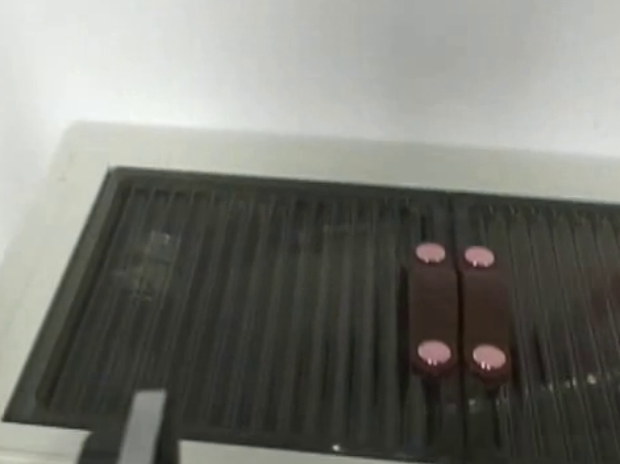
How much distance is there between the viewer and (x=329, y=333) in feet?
1.514

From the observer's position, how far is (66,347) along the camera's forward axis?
1.454 ft

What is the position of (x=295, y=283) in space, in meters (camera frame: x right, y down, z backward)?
(-0.008, 0.027, -0.492)

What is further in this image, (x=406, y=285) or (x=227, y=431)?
(x=406, y=285)

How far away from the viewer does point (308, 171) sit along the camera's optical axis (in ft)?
1.890

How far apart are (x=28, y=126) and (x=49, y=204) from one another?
11.0 cm

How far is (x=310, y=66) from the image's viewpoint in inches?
23.08

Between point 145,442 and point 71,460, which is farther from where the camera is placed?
point 71,460

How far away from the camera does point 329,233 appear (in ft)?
1.740

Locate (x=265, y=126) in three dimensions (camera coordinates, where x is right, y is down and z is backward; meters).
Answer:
(-0.029, -0.065, -0.610)

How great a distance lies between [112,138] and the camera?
59.7 cm

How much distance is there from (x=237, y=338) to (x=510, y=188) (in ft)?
0.659

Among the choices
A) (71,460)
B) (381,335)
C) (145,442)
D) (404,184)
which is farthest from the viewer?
(404,184)

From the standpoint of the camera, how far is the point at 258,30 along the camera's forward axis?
0.576 meters

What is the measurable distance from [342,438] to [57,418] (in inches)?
4.83

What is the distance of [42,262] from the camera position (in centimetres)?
49.5

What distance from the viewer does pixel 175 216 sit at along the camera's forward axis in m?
0.535

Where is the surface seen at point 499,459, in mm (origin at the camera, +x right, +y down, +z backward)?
(79, 96, -402)

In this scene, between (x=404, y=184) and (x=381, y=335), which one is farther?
(x=404, y=184)

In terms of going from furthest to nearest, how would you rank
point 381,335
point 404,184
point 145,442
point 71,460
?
point 404,184 > point 381,335 > point 71,460 > point 145,442

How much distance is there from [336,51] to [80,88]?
0.531ft

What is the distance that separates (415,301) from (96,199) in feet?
0.632

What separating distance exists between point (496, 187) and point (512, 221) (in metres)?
0.033
